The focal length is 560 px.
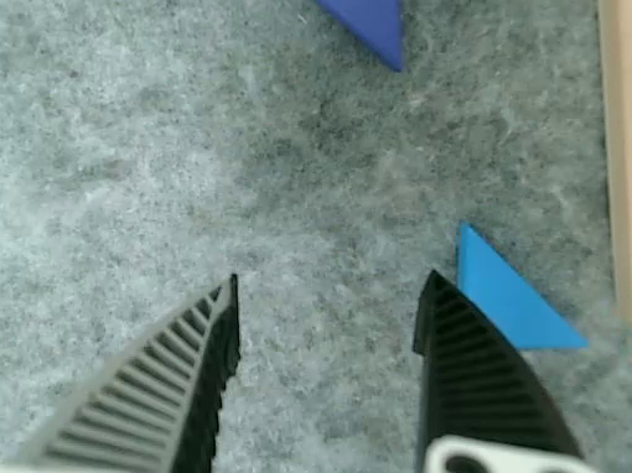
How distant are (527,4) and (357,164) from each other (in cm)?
5.7

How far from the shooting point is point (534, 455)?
80 mm

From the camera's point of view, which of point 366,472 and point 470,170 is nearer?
point 470,170

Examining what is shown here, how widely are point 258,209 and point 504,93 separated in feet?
0.232

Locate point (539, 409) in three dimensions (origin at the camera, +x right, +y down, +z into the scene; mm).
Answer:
(35, 27, 90)

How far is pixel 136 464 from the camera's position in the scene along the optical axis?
0.078 metres

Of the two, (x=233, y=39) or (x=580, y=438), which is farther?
(x=580, y=438)

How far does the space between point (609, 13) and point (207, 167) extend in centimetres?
10.6

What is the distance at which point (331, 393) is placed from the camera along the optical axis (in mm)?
165

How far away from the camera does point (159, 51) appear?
5.47 inches

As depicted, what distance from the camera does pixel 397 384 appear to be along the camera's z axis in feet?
0.541

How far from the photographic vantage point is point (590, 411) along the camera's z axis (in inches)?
6.67

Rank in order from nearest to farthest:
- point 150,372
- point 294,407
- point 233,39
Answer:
1. point 150,372
2. point 233,39
3. point 294,407

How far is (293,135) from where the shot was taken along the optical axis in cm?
14.5

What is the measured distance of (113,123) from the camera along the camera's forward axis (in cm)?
14.3

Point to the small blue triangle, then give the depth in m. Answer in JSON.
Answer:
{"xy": [513, 306], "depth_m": 0.150}

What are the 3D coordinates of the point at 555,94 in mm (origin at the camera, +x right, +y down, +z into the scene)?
(62, -36, 145)

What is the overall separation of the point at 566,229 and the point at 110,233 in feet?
0.406
